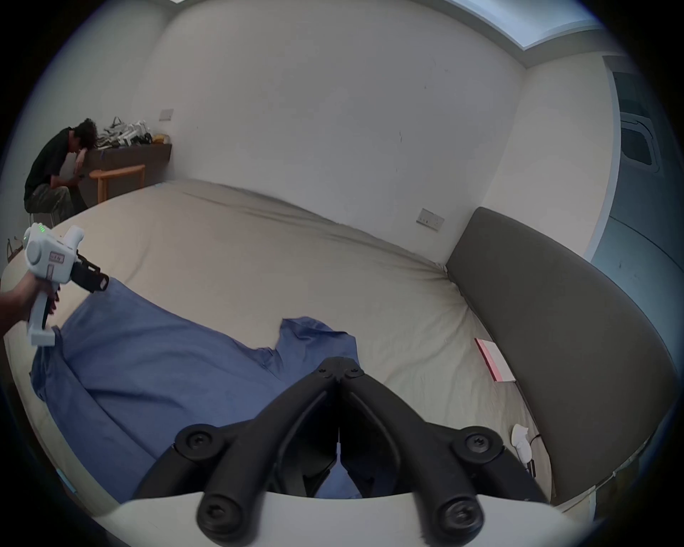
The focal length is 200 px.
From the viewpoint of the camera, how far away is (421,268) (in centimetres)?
110.8

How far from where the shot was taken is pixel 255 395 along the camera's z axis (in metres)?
0.277

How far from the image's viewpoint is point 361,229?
1.266 m

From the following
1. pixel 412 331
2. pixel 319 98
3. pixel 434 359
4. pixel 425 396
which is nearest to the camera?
pixel 425 396

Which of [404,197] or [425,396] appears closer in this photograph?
[425,396]

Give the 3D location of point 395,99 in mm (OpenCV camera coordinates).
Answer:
(309, -1016, 863)

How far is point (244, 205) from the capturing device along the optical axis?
95.6cm

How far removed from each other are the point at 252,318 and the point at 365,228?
0.995 m

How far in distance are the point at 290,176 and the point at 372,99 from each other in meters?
0.683

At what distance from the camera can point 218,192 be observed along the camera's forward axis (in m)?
1.002

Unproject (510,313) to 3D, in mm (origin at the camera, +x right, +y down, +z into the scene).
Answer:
(709, 169, 648)

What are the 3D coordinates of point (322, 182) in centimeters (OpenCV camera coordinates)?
(-11.6, -55.2, 113.9)

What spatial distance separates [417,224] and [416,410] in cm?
111.5

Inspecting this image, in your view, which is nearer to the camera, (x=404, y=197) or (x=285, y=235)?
(x=285, y=235)

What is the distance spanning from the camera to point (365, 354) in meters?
0.444

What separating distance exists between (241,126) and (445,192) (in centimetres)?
137.6

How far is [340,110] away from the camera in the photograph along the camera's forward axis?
36.23 inches

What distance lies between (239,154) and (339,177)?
26.83 inches

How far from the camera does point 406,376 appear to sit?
42.3 centimetres

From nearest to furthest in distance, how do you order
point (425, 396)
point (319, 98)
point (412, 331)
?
point (425, 396)
point (412, 331)
point (319, 98)

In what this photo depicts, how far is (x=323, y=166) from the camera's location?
109.2 centimetres

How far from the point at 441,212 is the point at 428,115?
0.631 metres
